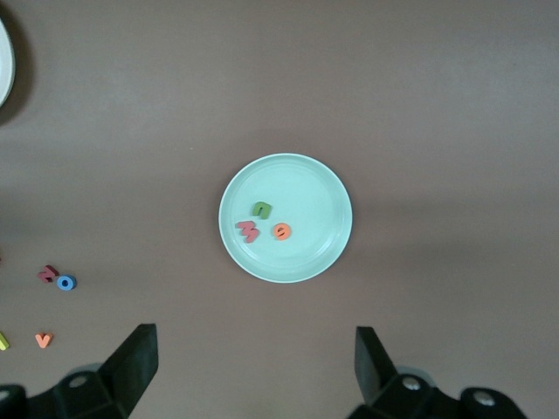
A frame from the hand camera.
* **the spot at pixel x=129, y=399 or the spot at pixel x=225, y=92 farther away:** The spot at pixel x=225, y=92
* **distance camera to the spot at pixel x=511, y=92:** 20 inches
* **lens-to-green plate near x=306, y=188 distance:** 20 inches
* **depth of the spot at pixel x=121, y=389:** 5 inches
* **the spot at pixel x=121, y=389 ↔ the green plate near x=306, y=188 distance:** 16 inches
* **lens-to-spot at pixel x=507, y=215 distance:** 21 inches
